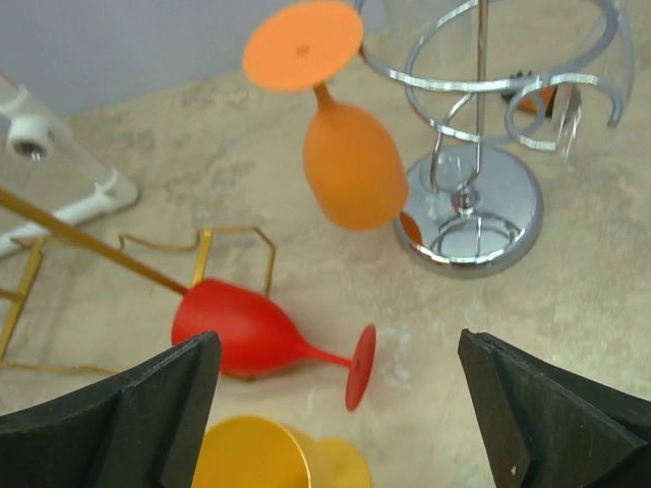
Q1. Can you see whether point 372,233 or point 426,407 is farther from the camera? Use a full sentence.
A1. Of point 372,233 and point 426,407, the one with the larger depth is point 372,233.

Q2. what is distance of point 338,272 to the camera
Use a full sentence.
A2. The estimated depth of point 338,272 from the camera is 461 millimetres.

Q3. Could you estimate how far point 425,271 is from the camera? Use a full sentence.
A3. Measured from the camera, point 425,271 is 433 millimetres away.

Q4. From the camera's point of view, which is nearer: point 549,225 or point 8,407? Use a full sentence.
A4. Looking at point 549,225 and point 8,407, the camera sits closer to point 549,225.

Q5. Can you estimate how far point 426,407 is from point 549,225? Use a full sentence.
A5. Taking depth into account, point 549,225 and point 426,407 are 208 millimetres apart.

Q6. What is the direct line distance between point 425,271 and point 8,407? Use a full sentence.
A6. The 3D distance between point 425,271 and point 8,407 comes to 492 millimetres.

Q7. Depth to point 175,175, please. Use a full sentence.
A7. The image puts point 175,175 at a depth of 595 millimetres.

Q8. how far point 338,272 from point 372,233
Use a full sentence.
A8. The 3D distance between point 338,272 and point 372,233 comes to 56 millimetres.

